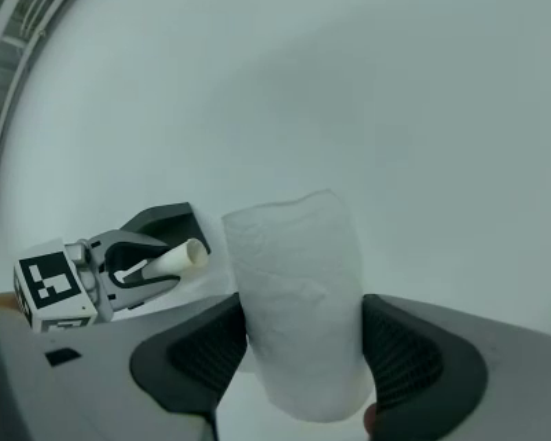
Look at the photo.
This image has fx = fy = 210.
Not the pixel distance, the real one: how far is the spot at (x=139, y=243) from the spot at (x=408, y=243)? Roughly is fine. Write numbers in words.
three hundred eighty-three millimetres
Not the pixel distance, the real one: how far is the spot at (x=373, y=261) from the spot at (x=177, y=293)? Roughly is fine. Write numbers in words.
three hundred sixty-three millimetres
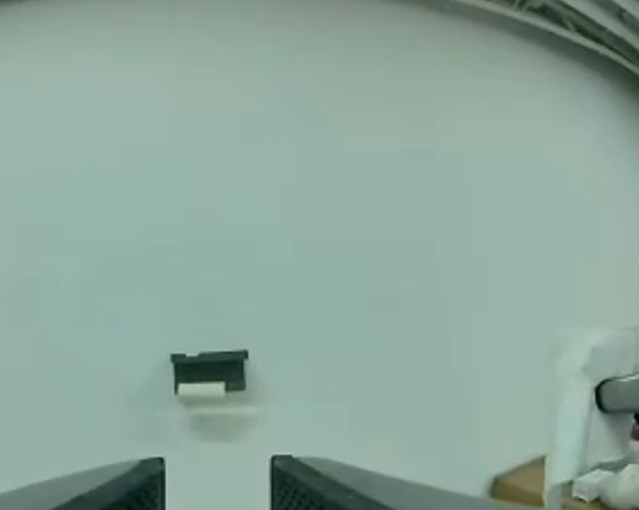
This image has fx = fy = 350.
Not the pixel distance, the real one: how far is the spot at (x=35, y=129) from the spot at (x=336, y=76)? Roughly is fine. Write numbers in words.
one thousand twenty-four millimetres
Not the pixel distance, the real one: how far is the spot at (x=164, y=81) from the spot at (x=398, y=465)? Roughly is fine. Write numbers in words.
one thousand three hundred seventy-one millimetres
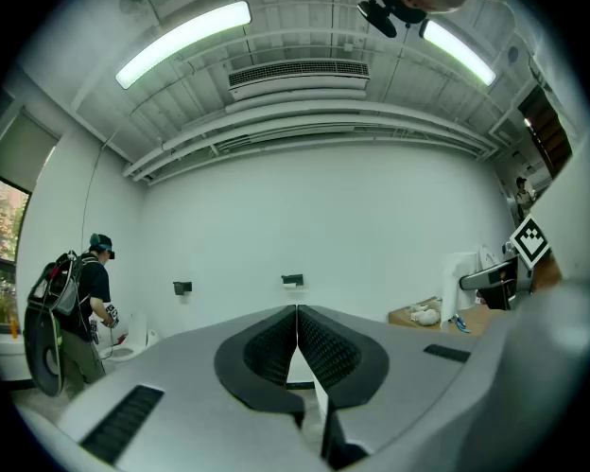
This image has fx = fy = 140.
Not the pixel distance, the real one: how far is the spot at (x=405, y=205) from the spot at (x=247, y=146)? Roughly is fine. Write numbers in words.
two thousand sixteen millimetres
Not the pixel distance, the real one: how far is the spot at (x=194, y=236) from the spot at (x=203, y=245)? Roughly is fine. Write numbers in words.
one hundred eighty-five millimetres
